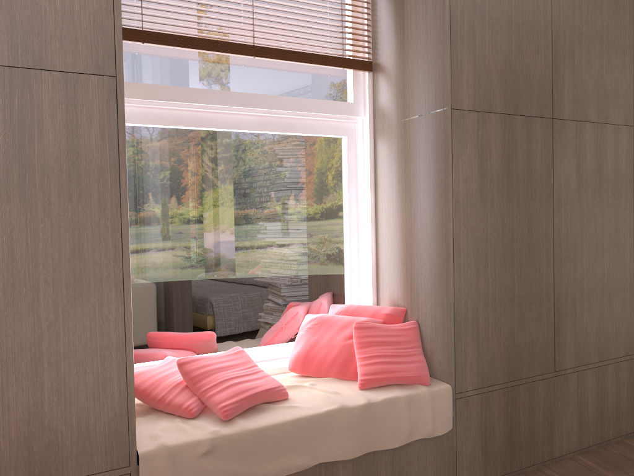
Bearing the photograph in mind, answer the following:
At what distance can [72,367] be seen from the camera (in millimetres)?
1784

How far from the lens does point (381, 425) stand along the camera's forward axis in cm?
235

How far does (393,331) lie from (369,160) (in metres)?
0.95

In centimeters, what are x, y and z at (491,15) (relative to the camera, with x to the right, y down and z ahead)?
(83, -106, 261)

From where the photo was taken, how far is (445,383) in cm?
256

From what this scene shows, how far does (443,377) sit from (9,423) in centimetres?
179

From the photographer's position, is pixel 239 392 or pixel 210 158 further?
pixel 210 158

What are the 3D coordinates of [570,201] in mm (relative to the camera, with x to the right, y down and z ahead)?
(1342, -192, 2906)

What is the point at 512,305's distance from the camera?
107 inches

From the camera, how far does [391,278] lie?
2932mm

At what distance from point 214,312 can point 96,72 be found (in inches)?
52.4

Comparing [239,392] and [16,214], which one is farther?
[239,392]

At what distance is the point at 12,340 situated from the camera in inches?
67.0

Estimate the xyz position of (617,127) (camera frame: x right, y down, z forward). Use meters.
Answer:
(1.69, -0.62, 3.08)

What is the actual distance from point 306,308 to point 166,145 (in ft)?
3.69

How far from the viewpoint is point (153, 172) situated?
2.59 m

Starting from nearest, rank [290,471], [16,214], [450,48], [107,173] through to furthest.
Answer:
[16,214] < [107,173] < [290,471] < [450,48]

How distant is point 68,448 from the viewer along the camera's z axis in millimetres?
1784

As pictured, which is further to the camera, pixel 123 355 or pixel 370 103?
pixel 370 103

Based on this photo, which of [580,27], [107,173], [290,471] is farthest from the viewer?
[580,27]

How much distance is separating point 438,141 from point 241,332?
4.46ft

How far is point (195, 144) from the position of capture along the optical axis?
106 inches

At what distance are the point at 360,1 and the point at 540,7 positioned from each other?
0.92 meters
